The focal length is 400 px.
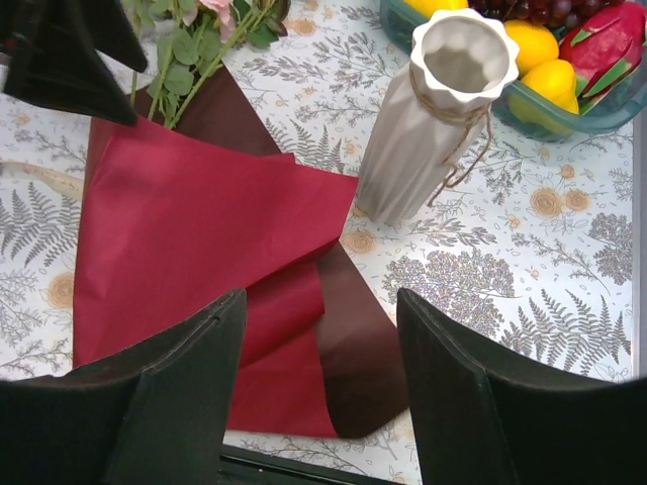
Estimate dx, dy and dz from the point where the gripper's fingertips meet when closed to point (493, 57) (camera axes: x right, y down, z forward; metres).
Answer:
(0.116, -0.147, 0.116)

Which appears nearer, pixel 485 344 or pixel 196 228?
pixel 485 344

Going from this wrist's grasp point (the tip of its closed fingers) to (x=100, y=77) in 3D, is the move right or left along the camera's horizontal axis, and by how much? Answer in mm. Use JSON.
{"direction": "left", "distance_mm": 157}

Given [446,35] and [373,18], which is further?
[373,18]

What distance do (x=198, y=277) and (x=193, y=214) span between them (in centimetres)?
6.7

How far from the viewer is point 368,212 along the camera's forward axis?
0.459m

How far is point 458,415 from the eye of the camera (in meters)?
0.082

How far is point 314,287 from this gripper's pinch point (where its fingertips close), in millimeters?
285

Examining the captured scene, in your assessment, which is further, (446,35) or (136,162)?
(136,162)

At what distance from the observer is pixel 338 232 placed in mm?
385

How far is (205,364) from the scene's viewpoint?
0.099m

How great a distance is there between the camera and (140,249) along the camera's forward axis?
413mm

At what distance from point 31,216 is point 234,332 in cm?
44.3

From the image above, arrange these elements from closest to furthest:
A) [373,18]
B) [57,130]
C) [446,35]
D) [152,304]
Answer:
[446,35]
[152,304]
[57,130]
[373,18]

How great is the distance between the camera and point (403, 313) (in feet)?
0.446

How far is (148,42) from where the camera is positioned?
0.514 meters

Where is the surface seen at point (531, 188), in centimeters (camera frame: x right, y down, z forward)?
(26.0, -7.3, 49.4)

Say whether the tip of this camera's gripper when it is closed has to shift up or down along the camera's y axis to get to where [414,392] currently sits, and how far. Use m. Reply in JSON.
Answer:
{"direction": "down", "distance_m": 0.025}

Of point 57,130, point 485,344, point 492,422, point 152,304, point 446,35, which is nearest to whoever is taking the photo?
point 492,422

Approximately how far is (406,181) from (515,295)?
217 millimetres

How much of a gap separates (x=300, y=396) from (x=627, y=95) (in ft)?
1.676

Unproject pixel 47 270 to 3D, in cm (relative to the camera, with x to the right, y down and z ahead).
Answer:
(-30.5, 2.6, 43.3)

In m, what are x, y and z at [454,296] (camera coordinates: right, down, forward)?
(0.149, 0.057, 0.453)

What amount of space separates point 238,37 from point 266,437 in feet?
1.559

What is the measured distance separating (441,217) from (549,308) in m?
0.162

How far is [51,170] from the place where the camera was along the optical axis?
45.4 cm

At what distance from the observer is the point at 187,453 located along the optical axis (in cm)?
8.7
